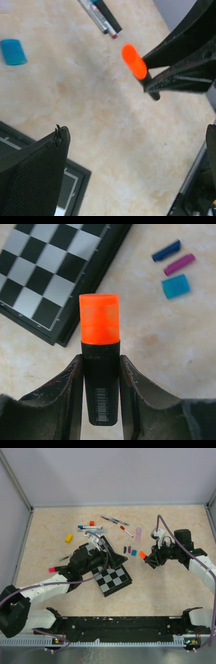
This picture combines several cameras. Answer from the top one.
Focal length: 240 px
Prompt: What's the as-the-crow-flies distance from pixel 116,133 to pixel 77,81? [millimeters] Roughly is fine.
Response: Approximately 106 mm.

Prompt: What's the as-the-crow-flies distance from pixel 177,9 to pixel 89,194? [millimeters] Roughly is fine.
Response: Approximately 585 mm.

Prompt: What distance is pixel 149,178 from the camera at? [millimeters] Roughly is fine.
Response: Approximately 412 mm.

